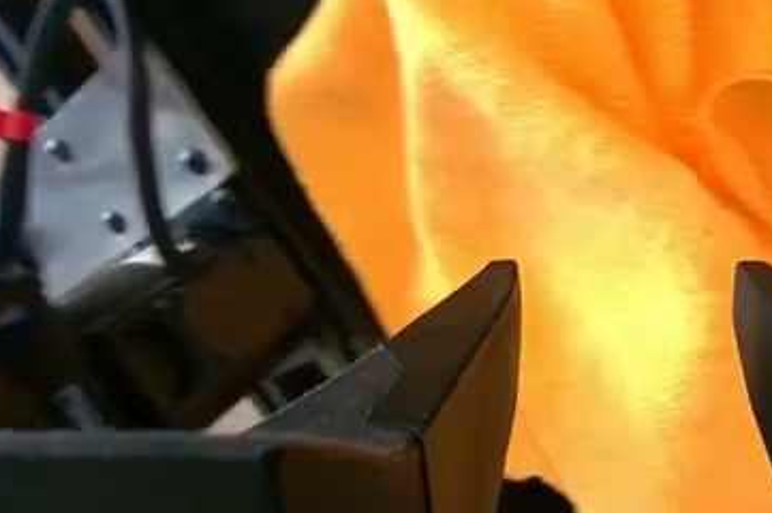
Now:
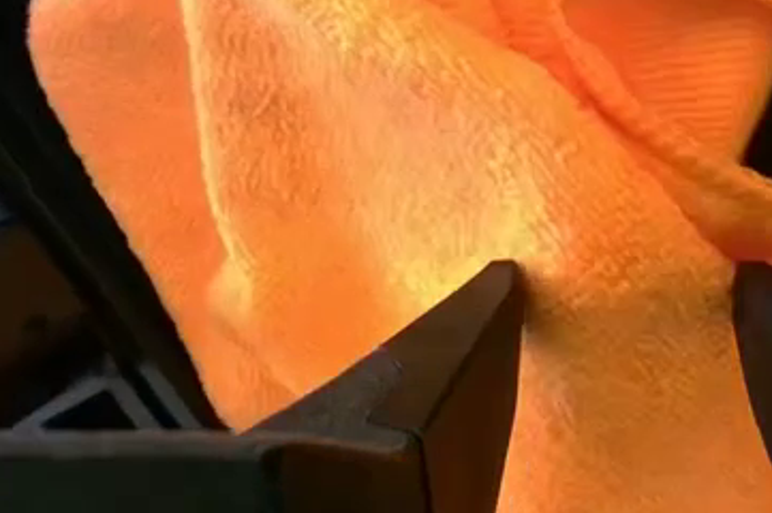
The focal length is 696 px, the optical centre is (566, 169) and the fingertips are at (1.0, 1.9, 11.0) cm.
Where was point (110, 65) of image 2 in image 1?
[337, 118]
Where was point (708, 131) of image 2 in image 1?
out of view
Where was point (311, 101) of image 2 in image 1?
[505, 174]
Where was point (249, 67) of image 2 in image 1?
[458, 144]
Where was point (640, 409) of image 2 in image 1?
[736, 436]
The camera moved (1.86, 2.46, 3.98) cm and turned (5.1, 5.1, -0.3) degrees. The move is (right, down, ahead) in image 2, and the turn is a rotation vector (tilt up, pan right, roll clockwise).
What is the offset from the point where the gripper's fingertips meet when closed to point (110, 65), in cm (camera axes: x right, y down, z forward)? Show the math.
Same point in image 1: (337, 118)
Lens distortion: small
With the camera's turn undone = (337, 118) rotated by (-5.1, -5.1, 0.3) degrees = (267, 178)
Parallax in x = 267 − 110 = 157 px
Pixels from centre = 267 − 566 = -299 px
Depth = (focal length × move right − pixels from centre × move ahead) / parallax = (696 × 1.86 − (-299) × 3.98) / 157 = (1294.56 − (-1190.02)) / 157 = 2484.58 / 157 = 15.8 cm
Right of the camera ≈ -10.5 cm
Down from the camera ≈ -2.4 cm
Offset = (right, down, depth) − fingertips = (-10.5, -2.4, 15.8) − (1.0, 1.9, 11.0) = (-11.5, -4.3, 4.8) cm
Would the fingertips close on that exact spot? no
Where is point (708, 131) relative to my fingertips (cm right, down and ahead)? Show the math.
Same point in image 1: out of view, so can't triangulate
Estimated depth ≈ 12.2 cm
Right of the camera = (x − centre x) × depth / focal length = (708 − 566) × 12.2 / 696 = 2.5 cm
Down from the camera = (y − centre y) × depth / focal length = (131 − 169) × 12.2 / 696 = -0.7 cm
Offset = (right, down, depth) − fingertips = (2.5, -0.7, 12.2) − (1.0, 1.9, 11.0) = (1.5, -2.6, 1.2) cm
Would the fingertips close on that exact spot? no
